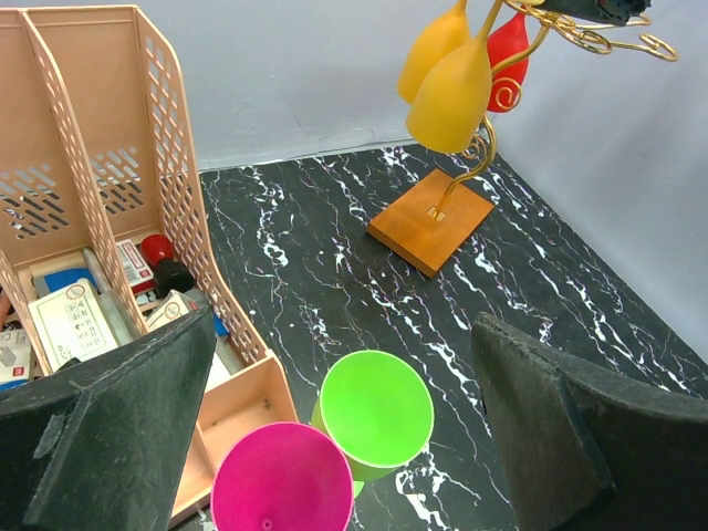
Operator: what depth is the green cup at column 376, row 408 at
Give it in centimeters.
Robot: about 34.8 centimeters
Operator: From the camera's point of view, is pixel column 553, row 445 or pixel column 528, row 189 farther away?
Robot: pixel column 528, row 189
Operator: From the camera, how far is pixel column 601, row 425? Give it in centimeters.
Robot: about 7.2 centimeters
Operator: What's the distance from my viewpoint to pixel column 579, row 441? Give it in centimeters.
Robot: about 7.8 centimeters
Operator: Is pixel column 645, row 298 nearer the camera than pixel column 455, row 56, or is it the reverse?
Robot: pixel column 455, row 56
